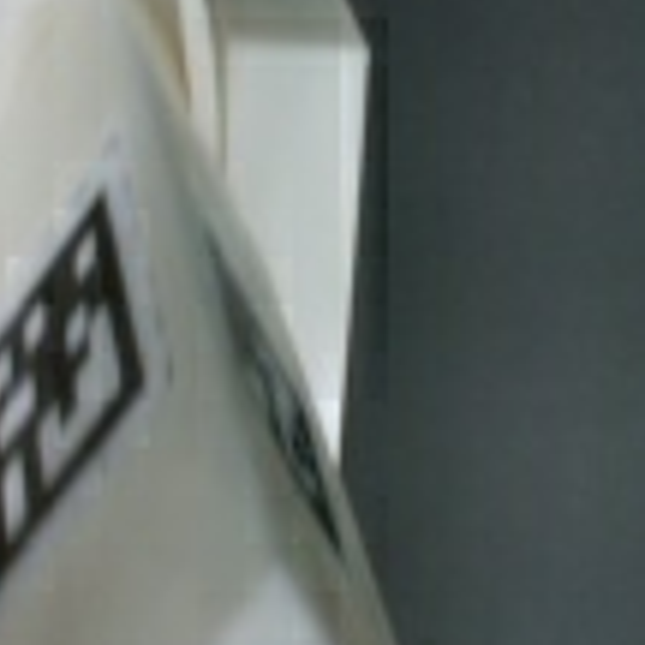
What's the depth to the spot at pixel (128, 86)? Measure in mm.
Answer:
The spot at pixel (128, 86) lies at roughly 111 millimetres from the camera.
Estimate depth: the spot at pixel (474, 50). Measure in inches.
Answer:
Looking through the camera, the spot at pixel (474, 50) is about 6.8 inches away.
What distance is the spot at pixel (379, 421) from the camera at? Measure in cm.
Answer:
The distance from the camera to the spot at pixel (379, 421) is 19.0 centimetres.
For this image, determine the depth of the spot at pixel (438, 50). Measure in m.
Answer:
From the lens, the spot at pixel (438, 50) is about 0.172 metres away.
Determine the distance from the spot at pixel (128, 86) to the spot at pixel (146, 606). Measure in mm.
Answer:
Measured point to point, the spot at pixel (128, 86) and the spot at pixel (146, 606) are 43 millimetres apart.
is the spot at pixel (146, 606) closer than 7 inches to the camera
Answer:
yes
